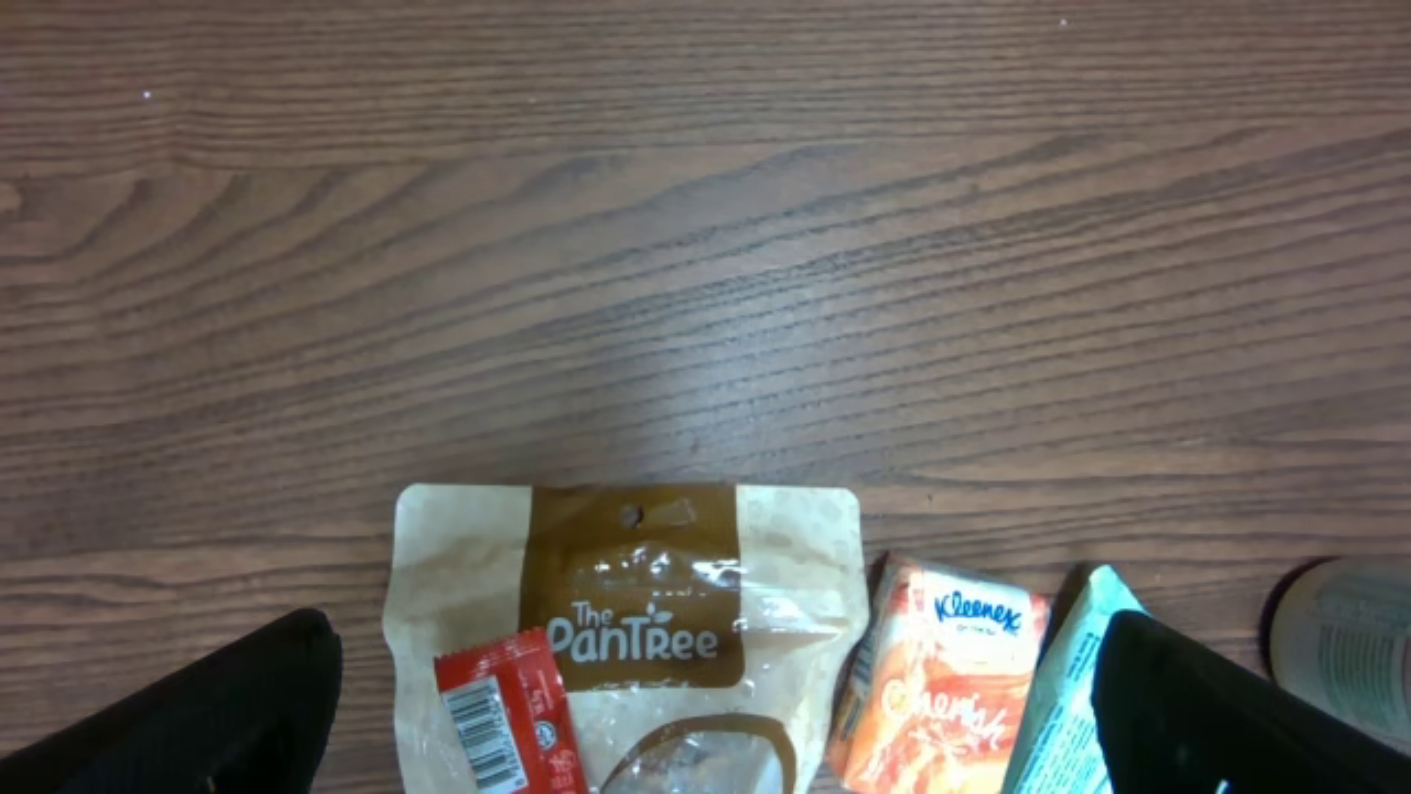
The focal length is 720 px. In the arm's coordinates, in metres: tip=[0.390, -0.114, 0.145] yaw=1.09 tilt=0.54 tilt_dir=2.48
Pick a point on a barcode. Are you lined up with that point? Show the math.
Barcode: pixel (488, 739)
Where the gripper would land: (661, 535)
Gap right in the picture ≈ -0.050 m
Gap up in the picture ≈ -0.055 m
Picture right, in the arm's axes = (cos(yaw), sin(yaw)) = (cos(1.09), sin(1.09)) = (0.462, 0.887)
Picture up, in the arm's axes = (-sin(yaw), cos(yaw)) = (-0.887, 0.462)
Move = gap right * picture right + gap up * picture up = -0.050 * (0.462, 0.887) + (-0.055) * (-0.887, 0.462) = (0.026, -0.070) m
New position = tip + move = (0.390, -0.114) + (0.026, -0.070) = (0.416, -0.184) m
Distance to move = sqrt(0.026^2 + (-0.070)^2) = 0.075 m
Lined up (within 0.02 m)? 0.075 >= 0.02, so no
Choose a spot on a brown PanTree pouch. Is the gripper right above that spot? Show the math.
Brown PanTree pouch: pixel (629, 596)
Where the gripper would land: (661, 535)
Gap right in the picture ≈ -0.010 m
Gap up in the picture ≈ -0.018 m
Picture right, in the arm's axes = (cos(yaw), sin(yaw)) = (cos(1.09), sin(1.09)) = (0.462, 0.887)
Picture up, in the arm's axes = (-sin(yaw), cos(yaw)) = (-0.887, 0.462)
Move = gap right * picture right + gap up * picture up = -0.010 * (0.462, 0.887) + (-0.018) * (-0.887, 0.462) = (0.011, -0.017) m
New position = tip + move = (0.390, -0.114) + (0.011, -0.017) = (0.401, -0.131) m
Distance to move = sqrt(0.011^2 + (-0.017)^2) = 0.02025 m
Lined up (within 0.02 m)? 0.02025 >= 0.02, so no
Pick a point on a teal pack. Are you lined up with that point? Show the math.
Teal pack: pixel (1076, 695)
Where the gripper would land: (661, 535)
Gap right in the picture ≈ 0.048 m
Gap up in the picture ≈ -0.004 m
Picture right, in the arm's axes = (cos(yaw), sin(yaw)) = (cos(1.09), sin(1.09)) = (0.462, 0.887)
Picture up, in the arm's axes = (-sin(yaw), cos(yaw)) = (-0.887, 0.462)
Move = gap right * picture right + gap up * picture up = 0.048 * (0.462, 0.887) + (-0.004) * (-0.887, 0.462) = (0.026, 0.041) m
New position = tip + move = (0.390, -0.114) + (0.026, 0.041) = (0.416, -0.073) m
Distance to move = sqrt(0.026^2 + 0.041^2) = 0.049 m
Lined up (within 0.02 m)? 0.049 >= 0.02, so no
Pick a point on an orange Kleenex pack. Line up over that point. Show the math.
Orange Kleenex pack: pixel (938, 684)
Where the gripper would land: (661, 535)
Gap right in the picture ≈ 0.087 m
Gap up in the picture ≈ -0.045 m
Picture right, in the arm's axes = (cos(yaw), sin(yaw)) = (cos(1.09), sin(1.09)) = (0.462, 0.887)
Picture up, in the arm's axes = (-sin(yaw), cos(yaw)) = (-0.887, 0.462)
Move = gap right * picture right + gap up * picture up = 0.087 * (0.462, 0.887) + (-0.045) * (-0.887, 0.462) = (0.080, 0.056) m
New position = tip + move = (0.390, -0.114) + (0.080, 0.056) = (0.470, -0.058) m
Distance to move = sqrt(0.080^2 + 0.056^2) = 0.098 m
Lined up before the move (within 0.02 m)? 0.098 >= 0.02, so no
